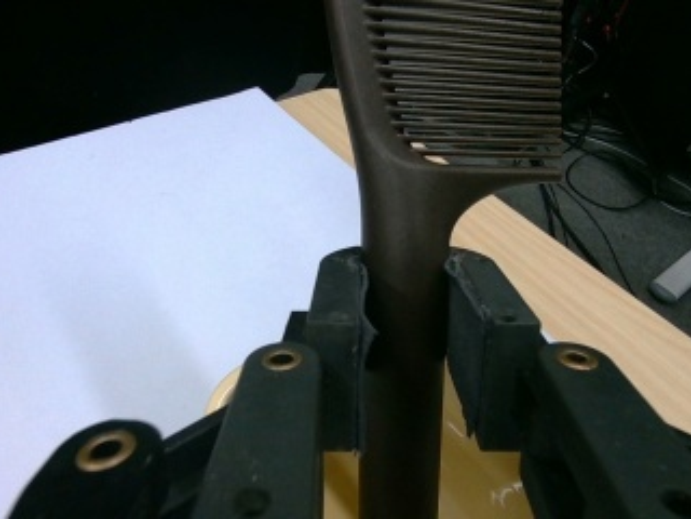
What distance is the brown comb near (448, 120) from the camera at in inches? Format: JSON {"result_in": 3.7}
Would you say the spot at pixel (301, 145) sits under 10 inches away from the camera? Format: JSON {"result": false}
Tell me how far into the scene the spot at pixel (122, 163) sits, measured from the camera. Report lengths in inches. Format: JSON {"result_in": 14.0}
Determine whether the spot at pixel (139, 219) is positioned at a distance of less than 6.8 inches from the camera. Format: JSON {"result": false}
